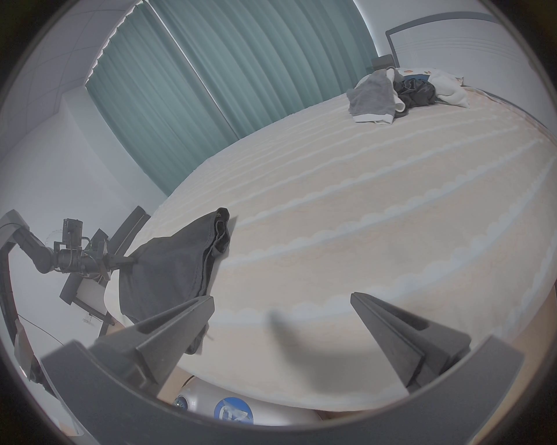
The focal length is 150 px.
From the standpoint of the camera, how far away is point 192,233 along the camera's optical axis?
26.0cm

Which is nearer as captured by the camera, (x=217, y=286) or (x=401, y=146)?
(x=217, y=286)

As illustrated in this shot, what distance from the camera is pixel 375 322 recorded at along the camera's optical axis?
2.41 inches

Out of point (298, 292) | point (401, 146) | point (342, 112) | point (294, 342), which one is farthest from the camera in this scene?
point (342, 112)

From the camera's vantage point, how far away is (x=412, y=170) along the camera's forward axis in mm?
156

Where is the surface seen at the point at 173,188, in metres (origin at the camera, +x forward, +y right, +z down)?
(2.085, -1.676, -0.548)

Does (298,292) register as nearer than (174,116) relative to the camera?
Yes

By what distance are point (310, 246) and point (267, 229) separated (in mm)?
74

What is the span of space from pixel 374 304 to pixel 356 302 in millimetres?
16

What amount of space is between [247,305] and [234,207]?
20.8 cm

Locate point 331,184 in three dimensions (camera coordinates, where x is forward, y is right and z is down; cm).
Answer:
(21.4, 8.0, -5.8)

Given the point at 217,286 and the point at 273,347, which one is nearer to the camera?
the point at 273,347

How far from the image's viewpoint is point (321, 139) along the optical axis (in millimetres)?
357

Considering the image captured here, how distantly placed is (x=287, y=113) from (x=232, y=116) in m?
0.586

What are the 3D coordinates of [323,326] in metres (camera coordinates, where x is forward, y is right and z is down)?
(0.100, 0.035, 0.081)

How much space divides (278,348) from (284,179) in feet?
0.865

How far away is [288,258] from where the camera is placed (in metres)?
0.161

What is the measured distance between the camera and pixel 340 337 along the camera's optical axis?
0.294 feet

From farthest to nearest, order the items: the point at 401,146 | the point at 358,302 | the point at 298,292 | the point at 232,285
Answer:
the point at 401,146
the point at 232,285
the point at 298,292
the point at 358,302

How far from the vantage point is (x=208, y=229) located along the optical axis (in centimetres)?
24.6

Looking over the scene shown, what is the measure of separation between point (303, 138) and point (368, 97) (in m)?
0.228

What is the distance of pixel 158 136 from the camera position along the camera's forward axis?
1.471 meters

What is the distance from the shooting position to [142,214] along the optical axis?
1.743 m
